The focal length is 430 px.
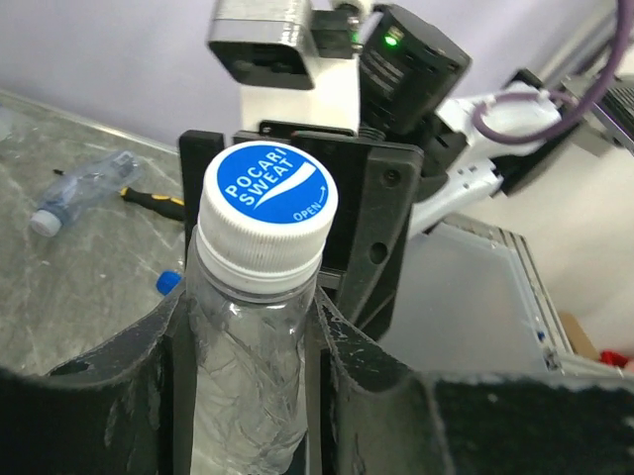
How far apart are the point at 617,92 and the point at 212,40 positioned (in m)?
0.59

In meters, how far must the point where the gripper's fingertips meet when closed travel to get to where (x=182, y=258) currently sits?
0.45

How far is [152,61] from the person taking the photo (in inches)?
24.53

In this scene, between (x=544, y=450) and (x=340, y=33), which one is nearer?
(x=544, y=450)

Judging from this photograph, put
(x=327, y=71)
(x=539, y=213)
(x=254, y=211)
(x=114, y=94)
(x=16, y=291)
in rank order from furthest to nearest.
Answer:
(x=539, y=213), (x=114, y=94), (x=16, y=291), (x=327, y=71), (x=254, y=211)

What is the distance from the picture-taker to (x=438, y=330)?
0.70m

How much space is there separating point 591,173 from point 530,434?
1069 millimetres

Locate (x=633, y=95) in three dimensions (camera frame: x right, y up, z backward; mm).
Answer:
(417, 188, -608)

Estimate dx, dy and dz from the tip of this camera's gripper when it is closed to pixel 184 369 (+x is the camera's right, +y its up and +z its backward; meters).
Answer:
(-0.011, -0.013, 0.048)

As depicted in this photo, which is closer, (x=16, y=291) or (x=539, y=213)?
(x=16, y=291)

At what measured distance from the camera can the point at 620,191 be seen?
0.99 metres

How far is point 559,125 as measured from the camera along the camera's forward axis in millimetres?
428

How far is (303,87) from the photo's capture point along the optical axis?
199 mm

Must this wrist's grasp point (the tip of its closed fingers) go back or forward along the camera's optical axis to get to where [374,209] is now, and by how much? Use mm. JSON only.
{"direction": "forward", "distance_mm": 41}

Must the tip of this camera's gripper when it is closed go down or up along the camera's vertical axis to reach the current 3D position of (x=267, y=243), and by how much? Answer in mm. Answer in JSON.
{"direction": "up", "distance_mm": 17}

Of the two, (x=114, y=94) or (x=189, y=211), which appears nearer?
(x=189, y=211)

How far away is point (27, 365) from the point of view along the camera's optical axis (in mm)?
410

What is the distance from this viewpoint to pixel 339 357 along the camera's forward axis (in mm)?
83

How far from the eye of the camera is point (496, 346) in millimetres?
740

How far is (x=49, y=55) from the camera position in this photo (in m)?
0.61

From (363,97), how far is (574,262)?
111.6 cm

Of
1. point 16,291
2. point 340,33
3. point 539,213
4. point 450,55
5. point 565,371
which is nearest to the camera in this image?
point 340,33

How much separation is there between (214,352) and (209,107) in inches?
25.14

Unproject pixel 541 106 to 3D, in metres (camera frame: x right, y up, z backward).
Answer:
(0.223, 0.131, -0.450)

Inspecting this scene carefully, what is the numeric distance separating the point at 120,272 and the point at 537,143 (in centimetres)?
48.8

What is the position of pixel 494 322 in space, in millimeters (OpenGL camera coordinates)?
(308, -148, -777)

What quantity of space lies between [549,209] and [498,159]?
22.64 inches
